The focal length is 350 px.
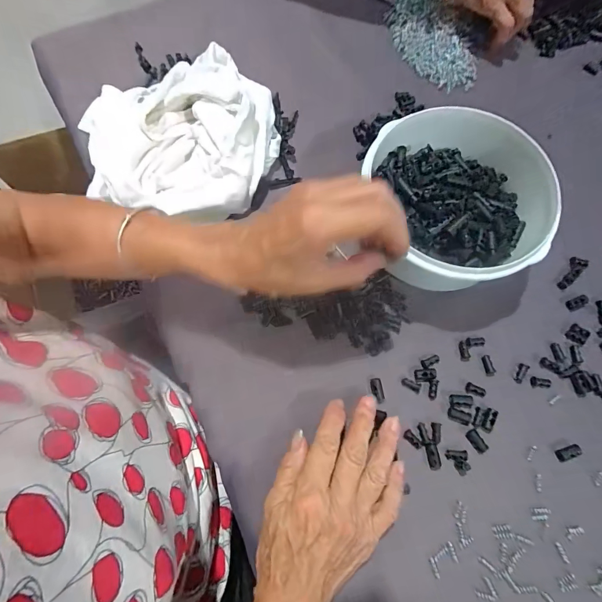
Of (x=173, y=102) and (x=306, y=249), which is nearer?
(x=306, y=249)

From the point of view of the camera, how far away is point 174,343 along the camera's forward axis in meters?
0.33

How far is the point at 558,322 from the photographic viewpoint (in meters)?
0.34

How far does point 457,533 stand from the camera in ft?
0.93

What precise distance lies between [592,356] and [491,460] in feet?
0.45

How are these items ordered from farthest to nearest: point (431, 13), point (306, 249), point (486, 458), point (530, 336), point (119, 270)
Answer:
1. point (431, 13)
2. point (530, 336)
3. point (486, 458)
4. point (119, 270)
5. point (306, 249)

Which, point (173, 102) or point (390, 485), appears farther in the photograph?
point (173, 102)

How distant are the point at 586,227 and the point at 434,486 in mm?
303

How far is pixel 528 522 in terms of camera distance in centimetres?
28.4

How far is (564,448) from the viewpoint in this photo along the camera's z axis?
30.0 centimetres

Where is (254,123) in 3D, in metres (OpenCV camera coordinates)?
(-0.046, -0.175, 0.348)

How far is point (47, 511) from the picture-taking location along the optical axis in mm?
184

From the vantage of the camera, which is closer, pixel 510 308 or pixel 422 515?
pixel 422 515

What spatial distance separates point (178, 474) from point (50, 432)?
0.410ft

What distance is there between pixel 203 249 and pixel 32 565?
0.617 feet

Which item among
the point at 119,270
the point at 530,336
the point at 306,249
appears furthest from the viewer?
the point at 530,336

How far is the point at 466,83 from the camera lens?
0.42m

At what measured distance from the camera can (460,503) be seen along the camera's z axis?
0.29 meters

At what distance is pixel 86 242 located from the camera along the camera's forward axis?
10.59 inches

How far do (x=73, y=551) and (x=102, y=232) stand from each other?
203mm

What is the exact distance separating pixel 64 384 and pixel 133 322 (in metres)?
0.10

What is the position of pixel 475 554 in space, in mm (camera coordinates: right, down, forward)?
(138, 201, 279)

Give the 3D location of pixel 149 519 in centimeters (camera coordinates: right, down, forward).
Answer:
(-10.5, 15.1, 24.4)
